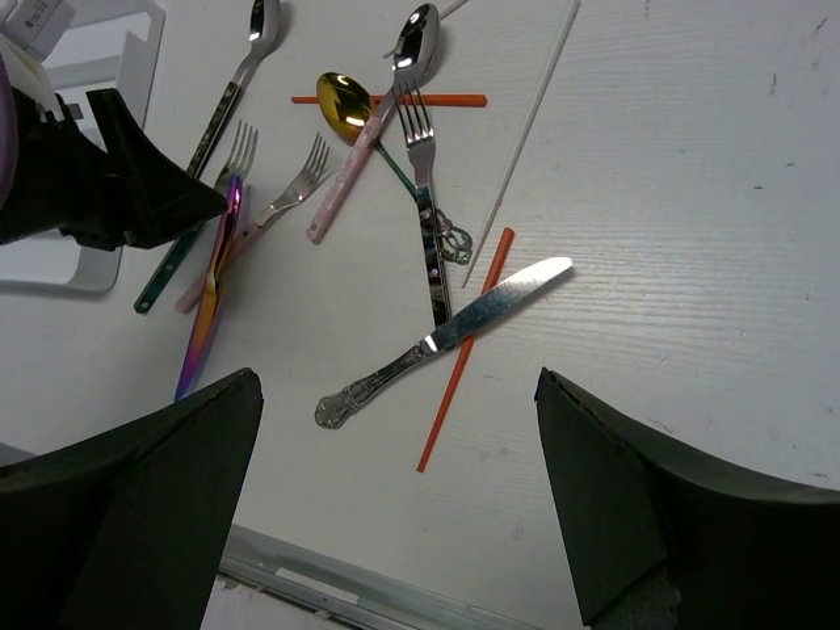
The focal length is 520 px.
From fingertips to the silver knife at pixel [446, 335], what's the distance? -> The fingertips are 9 in from the silver knife at pixel [446, 335].
